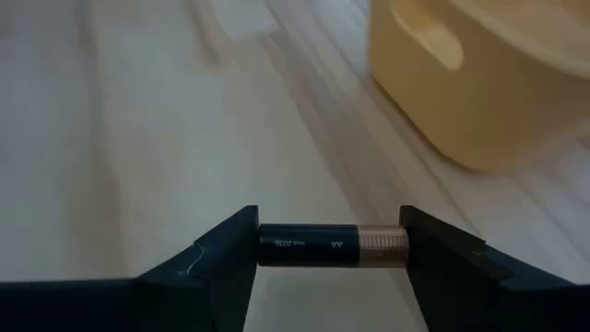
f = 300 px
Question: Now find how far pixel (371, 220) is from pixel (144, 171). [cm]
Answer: 12.1

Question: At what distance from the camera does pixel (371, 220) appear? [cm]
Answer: 14.7

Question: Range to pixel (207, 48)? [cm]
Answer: 21.5

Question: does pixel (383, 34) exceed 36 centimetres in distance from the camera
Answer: no

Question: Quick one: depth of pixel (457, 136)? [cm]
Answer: 14.1

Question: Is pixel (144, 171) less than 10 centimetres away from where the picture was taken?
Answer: no

